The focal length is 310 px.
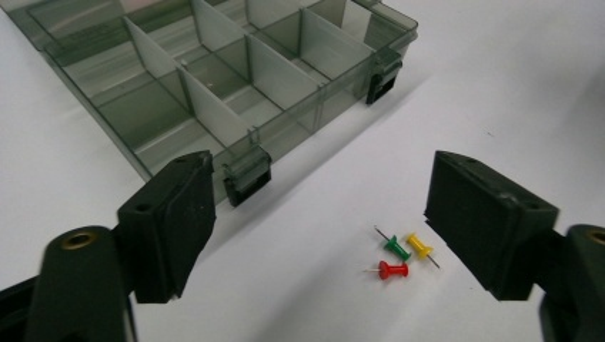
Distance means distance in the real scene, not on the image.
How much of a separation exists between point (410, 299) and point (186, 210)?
0.400ft

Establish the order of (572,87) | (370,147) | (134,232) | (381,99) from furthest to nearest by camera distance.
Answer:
(572,87) → (381,99) → (370,147) → (134,232)

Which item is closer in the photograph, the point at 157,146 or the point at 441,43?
the point at 157,146

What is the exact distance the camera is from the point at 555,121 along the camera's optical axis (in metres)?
0.228

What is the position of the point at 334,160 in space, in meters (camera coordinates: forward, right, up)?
(0.195, 0.020, 0.007)

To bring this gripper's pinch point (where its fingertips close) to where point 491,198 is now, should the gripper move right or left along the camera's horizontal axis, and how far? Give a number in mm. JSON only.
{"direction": "right", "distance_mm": 37}

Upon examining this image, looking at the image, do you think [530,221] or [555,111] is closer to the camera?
[530,221]

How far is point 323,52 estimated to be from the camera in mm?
222

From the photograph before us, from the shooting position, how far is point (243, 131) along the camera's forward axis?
6.15 inches

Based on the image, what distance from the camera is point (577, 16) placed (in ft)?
1.031

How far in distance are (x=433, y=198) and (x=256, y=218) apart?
0.322 ft

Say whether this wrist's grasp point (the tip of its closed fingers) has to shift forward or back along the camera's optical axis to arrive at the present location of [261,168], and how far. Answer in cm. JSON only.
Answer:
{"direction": "forward", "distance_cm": 4.7}

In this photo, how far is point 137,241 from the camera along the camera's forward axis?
67 millimetres

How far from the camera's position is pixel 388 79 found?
205 millimetres

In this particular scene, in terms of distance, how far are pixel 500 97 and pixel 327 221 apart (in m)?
0.176

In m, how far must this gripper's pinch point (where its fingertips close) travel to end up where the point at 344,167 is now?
0.082

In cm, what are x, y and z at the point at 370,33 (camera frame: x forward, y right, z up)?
(24.0, 5.3, 10.7)

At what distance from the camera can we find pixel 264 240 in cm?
16.3

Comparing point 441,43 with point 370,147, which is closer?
point 370,147

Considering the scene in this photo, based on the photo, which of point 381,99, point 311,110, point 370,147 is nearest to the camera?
point 311,110

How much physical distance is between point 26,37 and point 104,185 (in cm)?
15.2

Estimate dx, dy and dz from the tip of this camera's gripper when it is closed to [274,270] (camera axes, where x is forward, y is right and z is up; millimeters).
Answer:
(43, -24, -47)

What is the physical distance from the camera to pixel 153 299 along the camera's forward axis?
0.071 metres

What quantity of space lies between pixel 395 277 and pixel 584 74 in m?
0.258

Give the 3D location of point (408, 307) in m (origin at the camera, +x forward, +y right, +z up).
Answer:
(0.149, 0.051, -0.066)

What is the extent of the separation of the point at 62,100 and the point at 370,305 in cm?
23.2

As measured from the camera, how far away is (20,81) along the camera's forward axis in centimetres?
21.3
